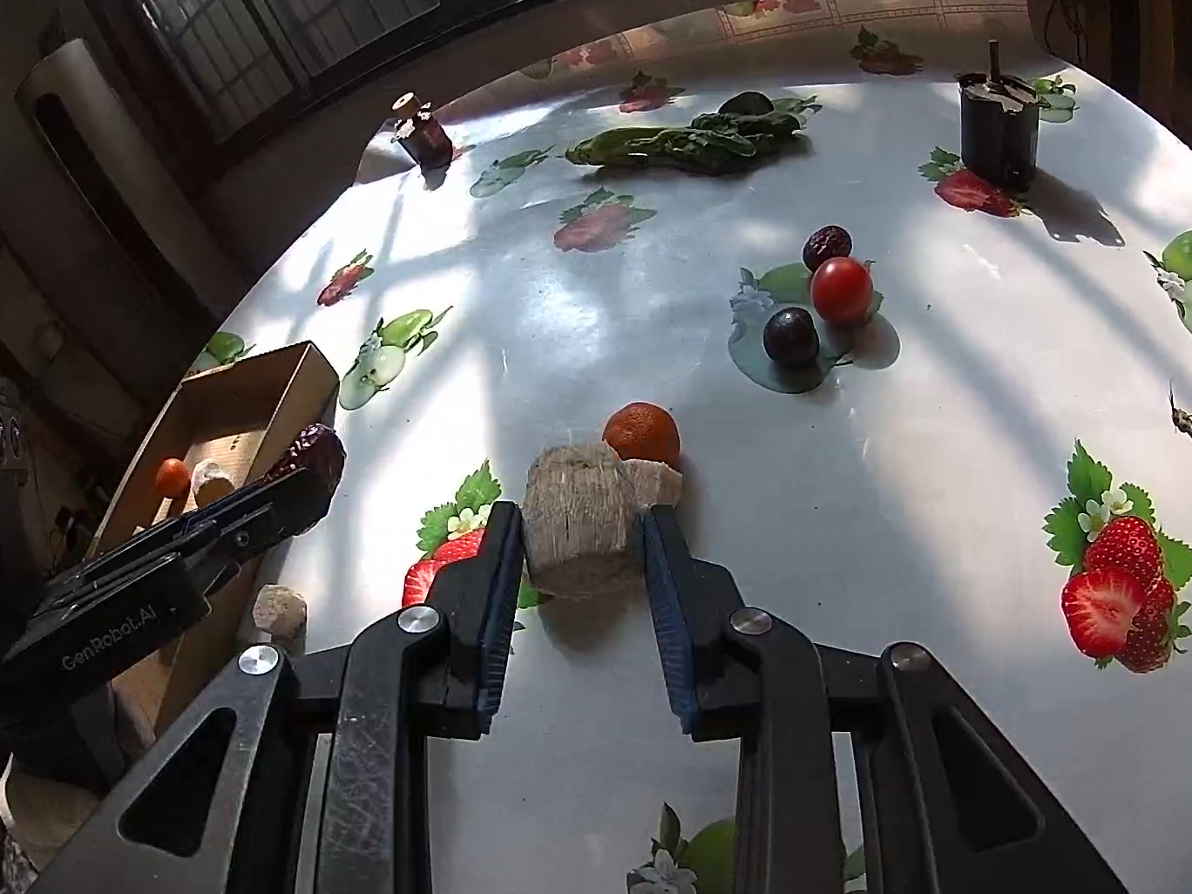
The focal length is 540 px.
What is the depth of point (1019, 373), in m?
0.170
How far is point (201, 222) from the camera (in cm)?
160.5
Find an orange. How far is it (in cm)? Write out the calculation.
Position in the image: (640, 431)
Edges: (604, 425), (679, 438)
Size in pixels = √((679 - 604)² + (438 - 425)²) = 76 px
Real size ≈ 2.9 cm
Distance = focal length × real size / size in pixels = 540 × 2.9 / 76 = 20.6 cm
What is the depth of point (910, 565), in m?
0.147
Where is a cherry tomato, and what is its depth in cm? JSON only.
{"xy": [843, 286], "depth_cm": 21.2}
